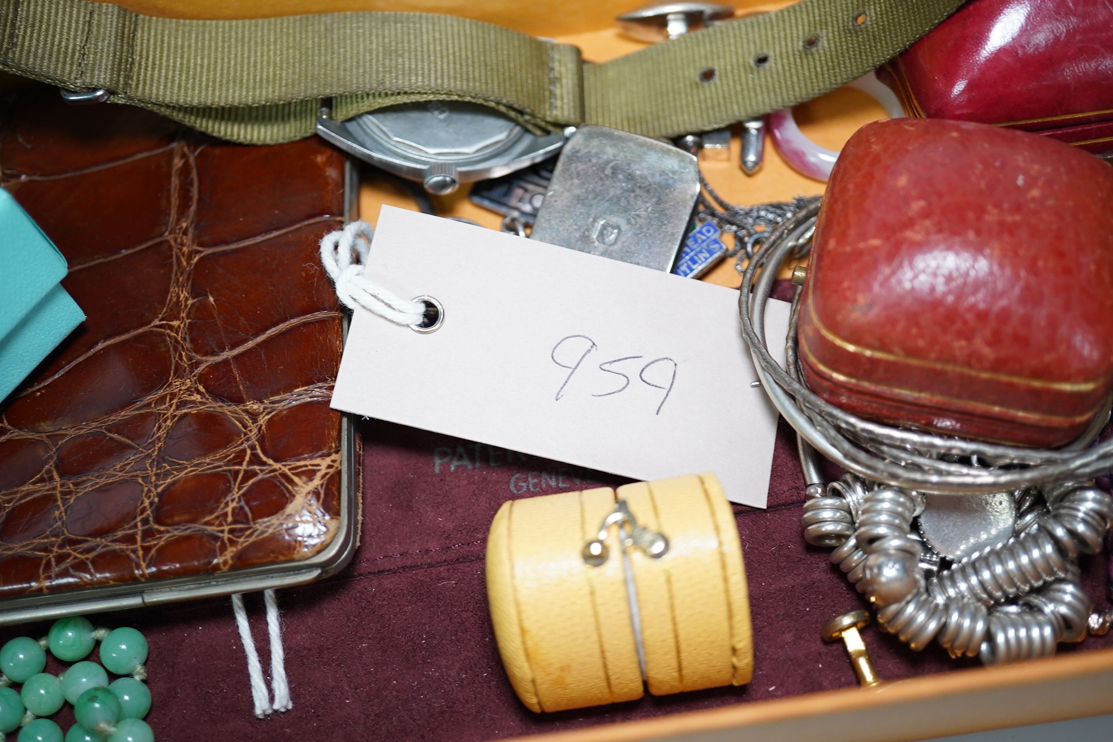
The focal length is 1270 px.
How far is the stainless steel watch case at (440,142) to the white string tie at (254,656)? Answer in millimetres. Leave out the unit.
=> 105
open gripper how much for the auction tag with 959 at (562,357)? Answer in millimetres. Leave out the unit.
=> 38
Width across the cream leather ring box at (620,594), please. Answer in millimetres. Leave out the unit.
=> 41
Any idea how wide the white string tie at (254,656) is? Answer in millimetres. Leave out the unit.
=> 7
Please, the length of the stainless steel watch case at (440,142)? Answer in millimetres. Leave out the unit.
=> 48
